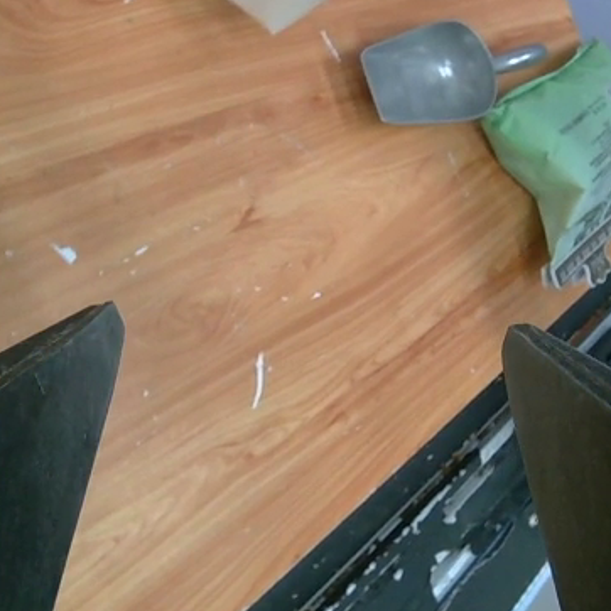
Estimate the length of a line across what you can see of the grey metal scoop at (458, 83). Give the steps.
Real size ≈ 8.0 cm
Endpoints: (448, 20), (464, 120)
Size in the image = √((464 - 448)² + (120 - 20)²) = 101 px
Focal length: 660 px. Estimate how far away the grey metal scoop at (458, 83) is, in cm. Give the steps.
Depth = focal length · real size / size in the image = 660 · 8.0 / 101 = 52.3 cm
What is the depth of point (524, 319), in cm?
58.2
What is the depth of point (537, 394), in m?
0.123
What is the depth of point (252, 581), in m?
0.380
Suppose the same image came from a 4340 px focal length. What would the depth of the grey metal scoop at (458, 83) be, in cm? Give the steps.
Depth = focal length · real size / size in the image = 4340 · 8.0 / 101 = 343.8 cm
